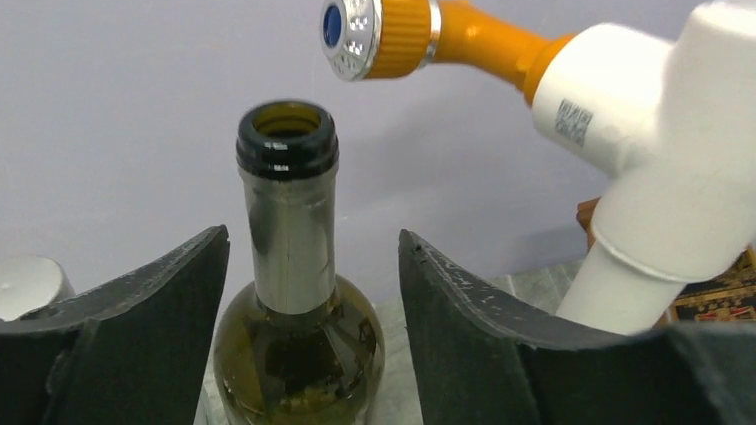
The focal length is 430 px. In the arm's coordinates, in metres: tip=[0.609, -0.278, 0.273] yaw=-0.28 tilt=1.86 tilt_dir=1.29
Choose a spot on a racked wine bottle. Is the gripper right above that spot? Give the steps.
Racked wine bottle: at (298, 340)
Going straight down, the gripper lands at: (313, 238)
Gap right in the picture ≈ -0.005 m
Gap up in the picture ≈ -0.014 m
Picture right, in the arm's axes = (cos(yaw), sin(yaw)) = (cos(-0.28), sin(-0.28)) = (0.961, -0.276)
Picture up, in the arm's axes = (-sin(yaw), cos(yaw)) = (0.276, 0.961)
Move = gap right × picture right + gap up × picture up = -0.005 × (0.961, -0.276) + (-0.014) × (0.276, 0.961) = (-0.009, -0.012) m
New position = tip + move = (0.609, -0.278) + (-0.009, -0.012) = (0.600, -0.290) m
Distance to move = √((-0.009)² + (-0.012)²) = 0.015 m
Lined up (within 0.02 m)? 0.015 < 0.02, so yes
